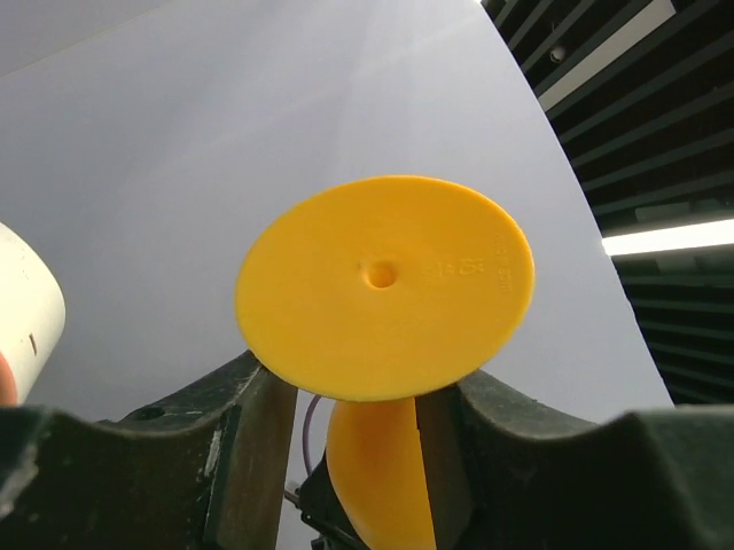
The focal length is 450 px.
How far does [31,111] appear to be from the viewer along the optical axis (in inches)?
26.78

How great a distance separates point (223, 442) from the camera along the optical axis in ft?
0.250

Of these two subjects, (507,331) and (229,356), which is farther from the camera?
(229,356)

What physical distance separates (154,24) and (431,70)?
436mm

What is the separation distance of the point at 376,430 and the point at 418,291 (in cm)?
7.0

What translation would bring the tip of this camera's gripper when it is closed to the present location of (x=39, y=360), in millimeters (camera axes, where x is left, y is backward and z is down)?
(313, -289, 62)

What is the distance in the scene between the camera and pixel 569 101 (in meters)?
2.112

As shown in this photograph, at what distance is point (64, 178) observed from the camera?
0.675 meters

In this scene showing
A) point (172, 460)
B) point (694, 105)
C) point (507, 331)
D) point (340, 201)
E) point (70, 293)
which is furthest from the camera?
point (694, 105)

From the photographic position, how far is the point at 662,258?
2.099 metres

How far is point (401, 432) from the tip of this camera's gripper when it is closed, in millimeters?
37

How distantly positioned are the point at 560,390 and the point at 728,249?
5.308ft

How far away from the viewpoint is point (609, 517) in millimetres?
40

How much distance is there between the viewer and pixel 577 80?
79.42 inches

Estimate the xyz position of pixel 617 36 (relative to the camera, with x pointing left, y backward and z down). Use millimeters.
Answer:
(-1017, -1744, -952)

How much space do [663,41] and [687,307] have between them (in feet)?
4.065

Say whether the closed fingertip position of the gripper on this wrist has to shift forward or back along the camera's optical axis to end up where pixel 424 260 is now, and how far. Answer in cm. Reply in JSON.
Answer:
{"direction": "back", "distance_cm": 3.9}

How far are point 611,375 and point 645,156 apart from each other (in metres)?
1.553

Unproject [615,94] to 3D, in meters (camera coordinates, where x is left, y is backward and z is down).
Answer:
(-1.081, -1.872, -0.774)

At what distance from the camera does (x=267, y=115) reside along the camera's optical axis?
684 mm

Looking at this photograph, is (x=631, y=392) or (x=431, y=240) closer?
(x=431, y=240)

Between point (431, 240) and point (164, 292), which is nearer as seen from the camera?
point (431, 240)

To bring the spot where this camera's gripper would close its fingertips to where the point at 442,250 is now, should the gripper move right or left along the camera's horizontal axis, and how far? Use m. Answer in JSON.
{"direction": "right", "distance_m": 0.022}

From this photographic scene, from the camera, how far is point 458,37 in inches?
27.30

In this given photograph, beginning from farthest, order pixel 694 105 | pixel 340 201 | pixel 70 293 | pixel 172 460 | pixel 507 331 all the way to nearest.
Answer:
1. pixel 694 105
2. pixel 70 293
3. pixel 340 201
4. pixel 507 331
5. pixel 172 460

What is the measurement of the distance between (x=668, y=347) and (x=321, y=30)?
8.410ft

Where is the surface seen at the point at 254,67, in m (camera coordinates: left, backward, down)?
(0.161, -0.687, -0.325)
